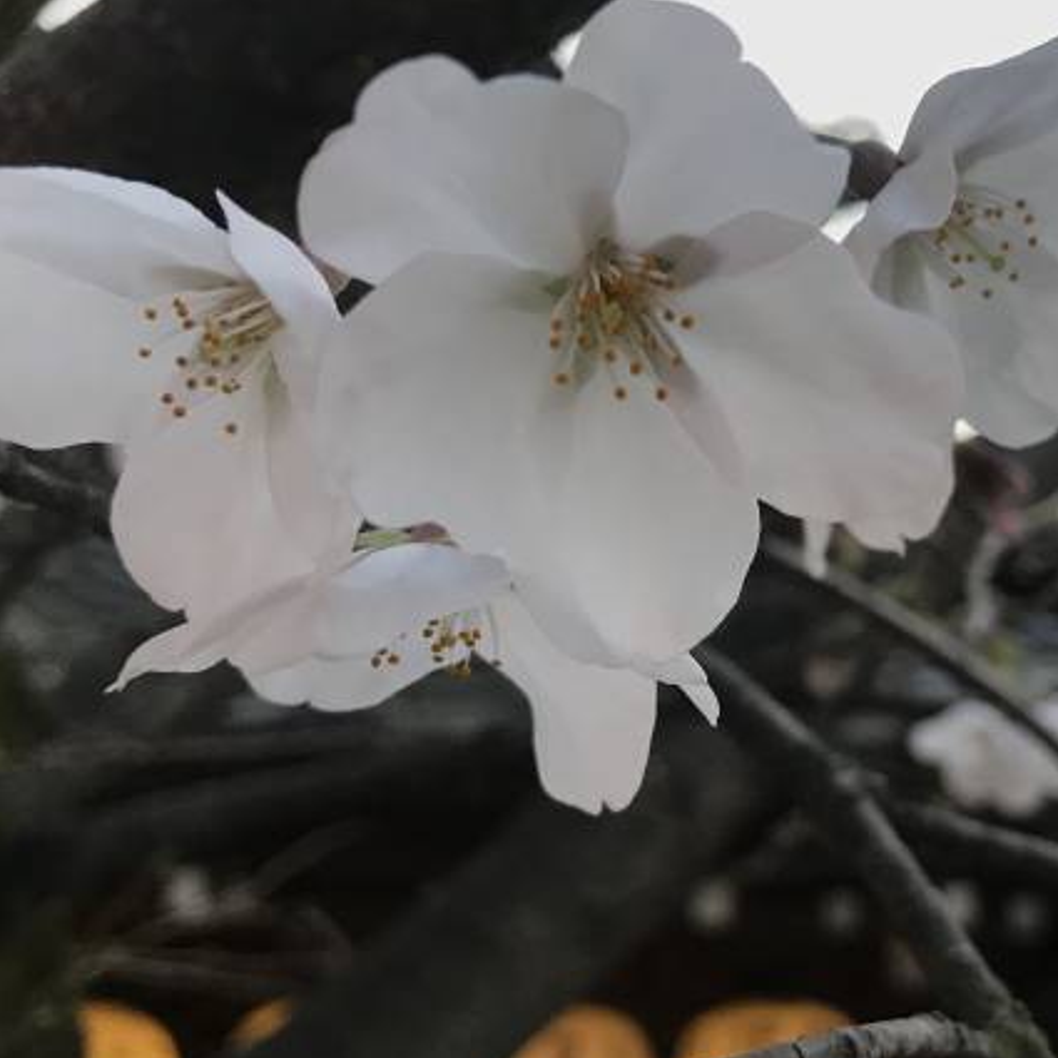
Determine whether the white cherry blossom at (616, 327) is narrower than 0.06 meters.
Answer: yep
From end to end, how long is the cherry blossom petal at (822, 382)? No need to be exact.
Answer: 0.02 meters
